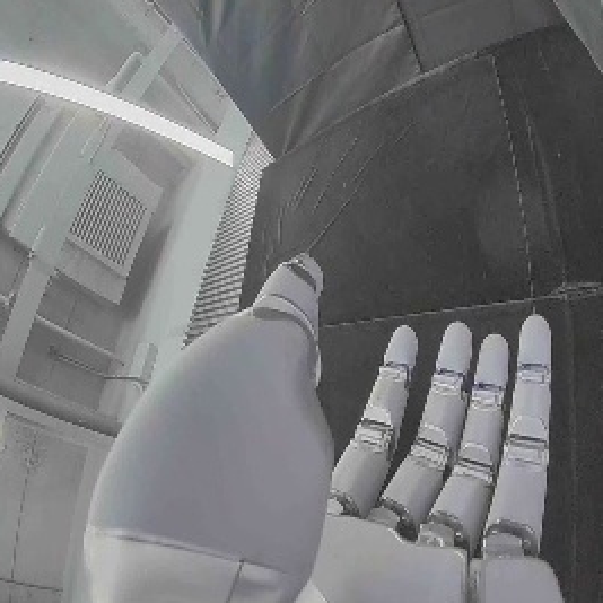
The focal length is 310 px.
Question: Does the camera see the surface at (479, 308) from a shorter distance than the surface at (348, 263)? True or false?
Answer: True

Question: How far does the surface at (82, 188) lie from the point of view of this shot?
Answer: 1.717 m

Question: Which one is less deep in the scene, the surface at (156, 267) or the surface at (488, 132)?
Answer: The surface at (488, 132)

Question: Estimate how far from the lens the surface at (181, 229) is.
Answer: 2.068 m

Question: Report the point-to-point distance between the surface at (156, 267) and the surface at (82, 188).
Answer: 0.702 m

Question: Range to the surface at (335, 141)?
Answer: 1.190 m

